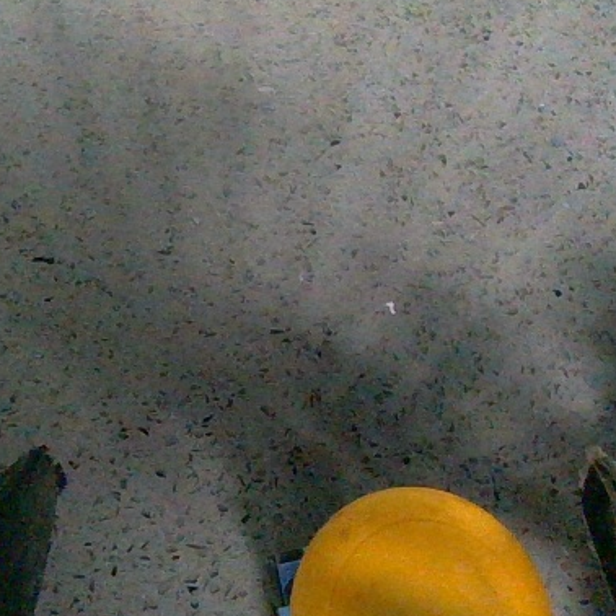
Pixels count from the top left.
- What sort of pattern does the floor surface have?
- It is speckled with many small dark flecks on a grey background.
- to get to the spot at x=422, y=605, which way does the gripper go and how far on each axis
(Unit: centimetres) Roughly is fine.
- 1 cm to the right, 0 cm down and 2 cm back
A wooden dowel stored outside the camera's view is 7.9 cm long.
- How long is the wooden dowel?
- 7.9 cm
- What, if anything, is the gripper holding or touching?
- Nothing that can be clearly seen
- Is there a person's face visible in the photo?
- No, there is no face in view.
